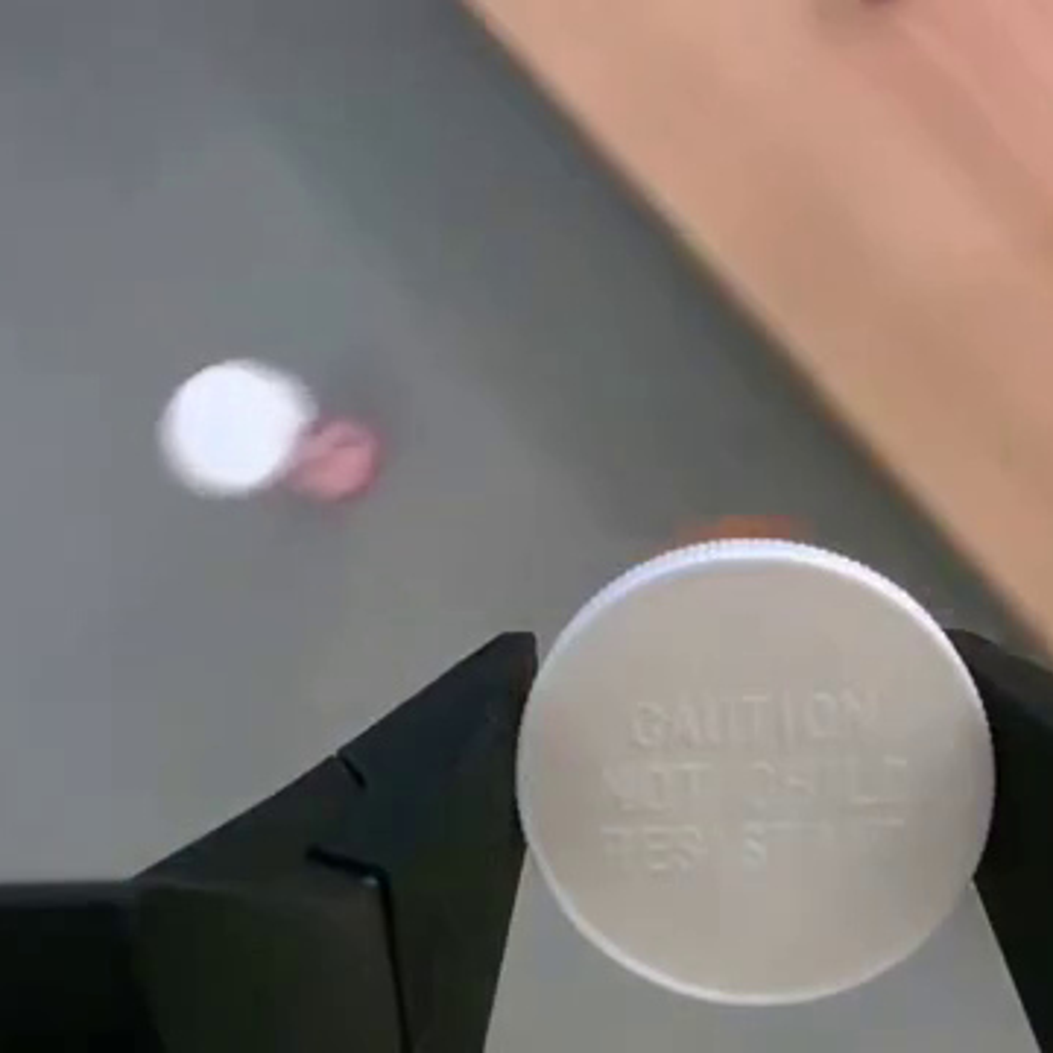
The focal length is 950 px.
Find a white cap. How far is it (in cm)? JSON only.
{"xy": [241, 410], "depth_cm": 19.2}
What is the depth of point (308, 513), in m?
0.25
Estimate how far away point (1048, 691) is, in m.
0.09
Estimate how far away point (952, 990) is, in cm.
24.0
